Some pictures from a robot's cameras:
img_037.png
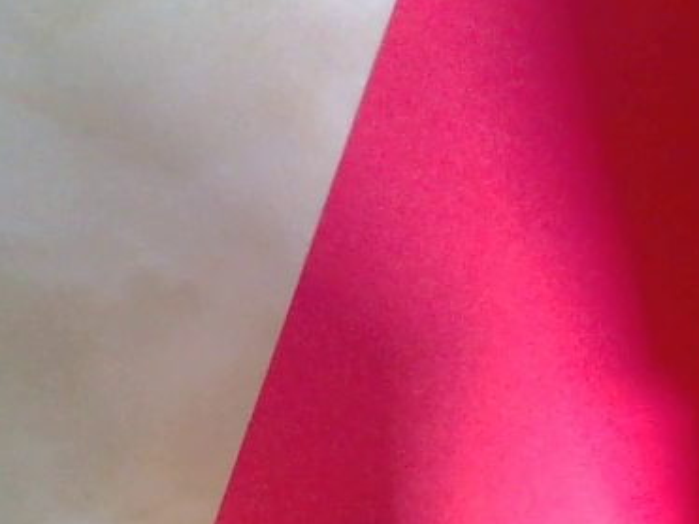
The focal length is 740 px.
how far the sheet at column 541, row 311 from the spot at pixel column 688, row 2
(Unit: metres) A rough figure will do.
0.03 metres.
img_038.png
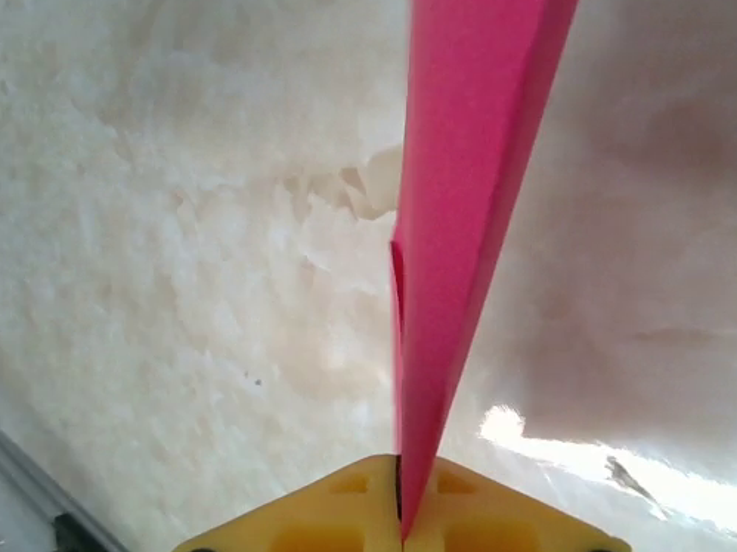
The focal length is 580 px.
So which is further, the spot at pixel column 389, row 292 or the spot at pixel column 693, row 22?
The spot at pixel column 389, row 292.
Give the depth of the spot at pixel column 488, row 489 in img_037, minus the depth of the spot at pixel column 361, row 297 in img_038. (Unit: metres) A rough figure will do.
-0.15 metres.
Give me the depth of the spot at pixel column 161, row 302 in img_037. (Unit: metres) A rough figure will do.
0.07 metres.
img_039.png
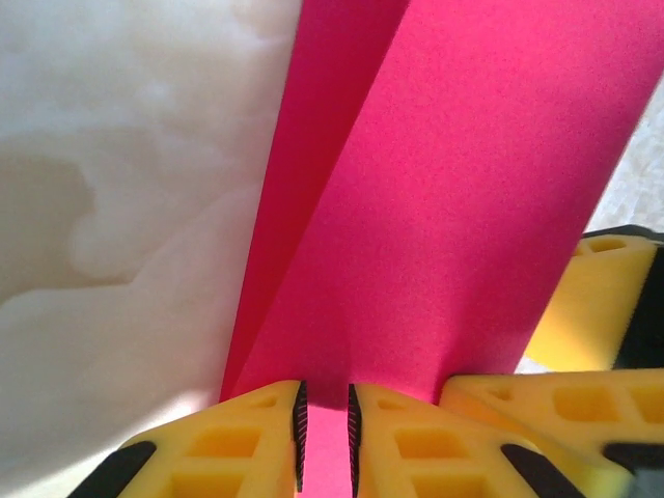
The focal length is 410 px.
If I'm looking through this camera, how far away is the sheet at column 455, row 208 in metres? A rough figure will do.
0.08 metres.
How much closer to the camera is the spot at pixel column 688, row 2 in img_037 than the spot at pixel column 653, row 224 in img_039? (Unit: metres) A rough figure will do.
0.26 metres.
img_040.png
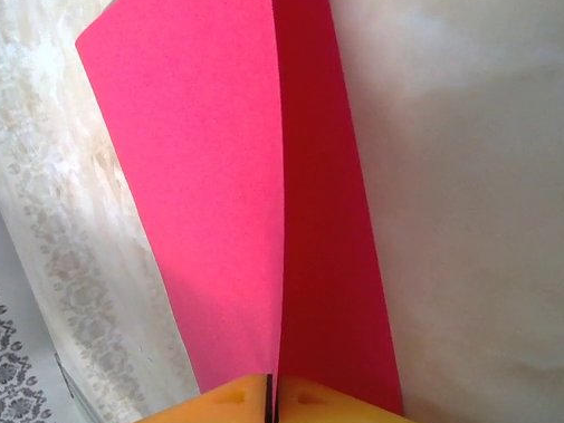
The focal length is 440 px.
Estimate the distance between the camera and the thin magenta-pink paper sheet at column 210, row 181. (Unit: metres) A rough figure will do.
0.10 metres.
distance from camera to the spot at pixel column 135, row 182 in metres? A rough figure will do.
0.14 metres.
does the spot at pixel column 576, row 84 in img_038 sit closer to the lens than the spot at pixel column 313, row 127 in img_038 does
Yes.
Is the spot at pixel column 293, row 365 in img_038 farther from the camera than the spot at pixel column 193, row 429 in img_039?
Yes.
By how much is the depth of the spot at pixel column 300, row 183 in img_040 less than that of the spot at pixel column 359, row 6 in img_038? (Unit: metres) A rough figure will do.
0.14 metres.
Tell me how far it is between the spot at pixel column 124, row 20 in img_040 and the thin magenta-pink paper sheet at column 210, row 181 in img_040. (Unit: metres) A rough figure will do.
0.05 metres.
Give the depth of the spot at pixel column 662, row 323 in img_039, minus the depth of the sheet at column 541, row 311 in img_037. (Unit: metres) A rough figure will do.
0.05 metres.
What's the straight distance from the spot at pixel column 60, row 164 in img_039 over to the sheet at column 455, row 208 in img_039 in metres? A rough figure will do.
0.07 metres.
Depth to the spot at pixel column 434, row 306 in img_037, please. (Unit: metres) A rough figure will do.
0.08 metres.
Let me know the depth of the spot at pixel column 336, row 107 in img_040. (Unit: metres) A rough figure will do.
0.07 metres.
